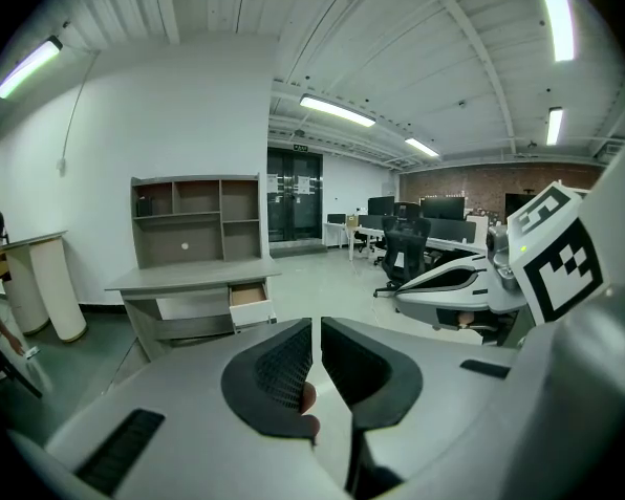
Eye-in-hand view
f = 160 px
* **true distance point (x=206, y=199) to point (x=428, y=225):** 1.9 m
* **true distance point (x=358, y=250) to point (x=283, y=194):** 2.4 m
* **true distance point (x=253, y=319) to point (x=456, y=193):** 5.7 m
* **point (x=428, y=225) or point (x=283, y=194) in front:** Point (x=428, y=225)
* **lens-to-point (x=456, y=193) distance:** 3.5 m
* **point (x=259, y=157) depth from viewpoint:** 1.1 m
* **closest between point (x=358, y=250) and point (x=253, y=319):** Point (x=253, y=319)
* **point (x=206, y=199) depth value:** 1.0 m
